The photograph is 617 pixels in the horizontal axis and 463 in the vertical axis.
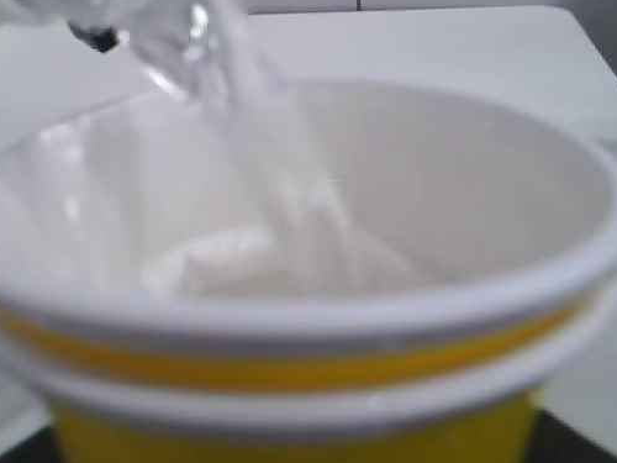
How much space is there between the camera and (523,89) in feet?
1.338

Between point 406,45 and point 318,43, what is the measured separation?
7.3cm

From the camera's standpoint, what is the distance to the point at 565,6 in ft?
1.784

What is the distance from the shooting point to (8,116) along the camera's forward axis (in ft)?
1.354

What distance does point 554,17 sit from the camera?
51.7cm

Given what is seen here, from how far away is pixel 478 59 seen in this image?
456mm

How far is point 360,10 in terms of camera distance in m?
0.582

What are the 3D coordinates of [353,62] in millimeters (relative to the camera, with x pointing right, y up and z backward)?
(35, 132, -469)

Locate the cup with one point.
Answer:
(263, 126)

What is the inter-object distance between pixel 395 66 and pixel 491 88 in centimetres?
7.7

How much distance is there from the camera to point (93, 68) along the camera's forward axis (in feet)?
1.572

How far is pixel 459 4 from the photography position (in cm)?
55.9

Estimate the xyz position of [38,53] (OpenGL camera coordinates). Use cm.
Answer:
(-23.4, 15.4, -51.4)
